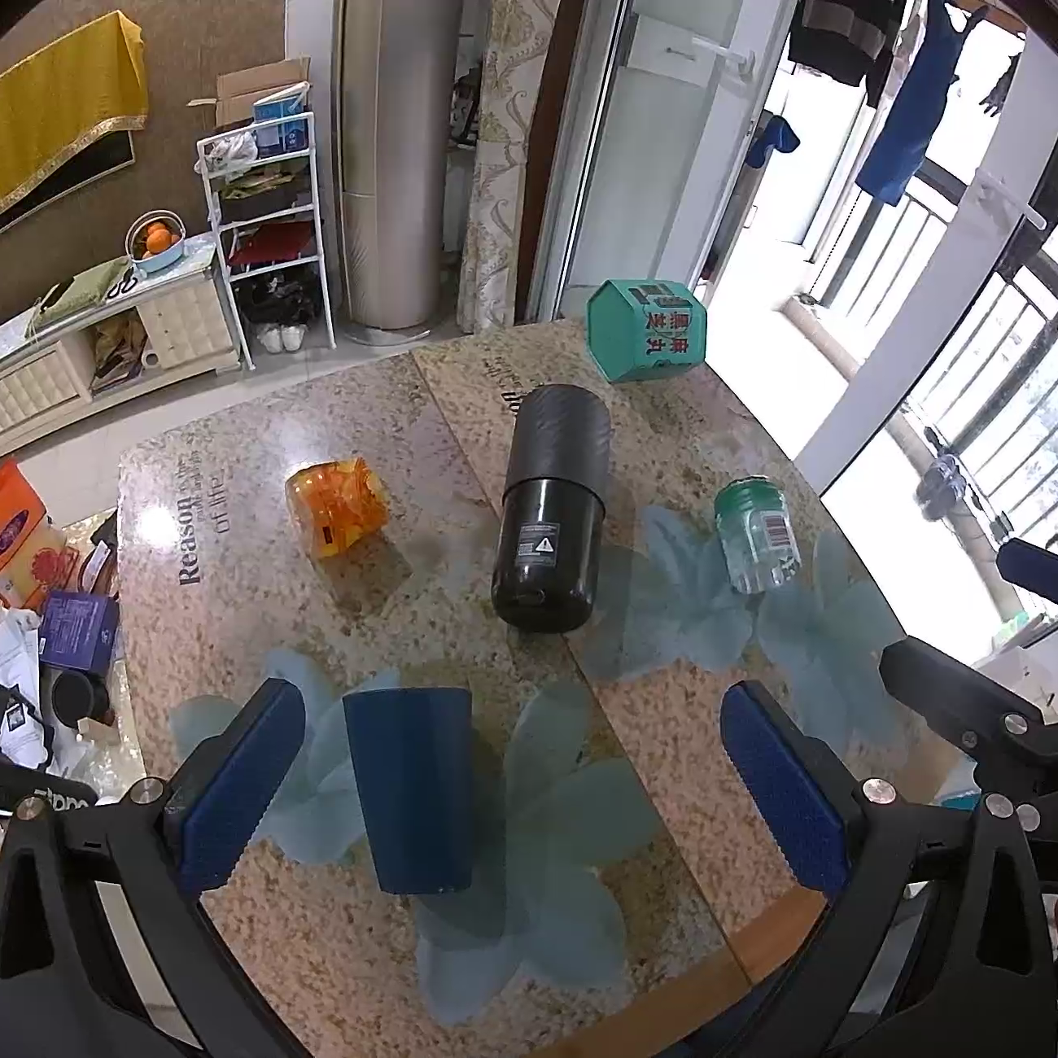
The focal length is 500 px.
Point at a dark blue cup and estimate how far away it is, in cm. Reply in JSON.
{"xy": [410, 736], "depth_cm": 23.4}
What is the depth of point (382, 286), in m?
1.418
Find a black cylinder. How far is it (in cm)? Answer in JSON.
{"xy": [546, 563], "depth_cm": 29.6}
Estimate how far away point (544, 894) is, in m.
0.254
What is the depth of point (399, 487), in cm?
39.1
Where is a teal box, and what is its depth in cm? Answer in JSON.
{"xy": [645, 328], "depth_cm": 41.6}
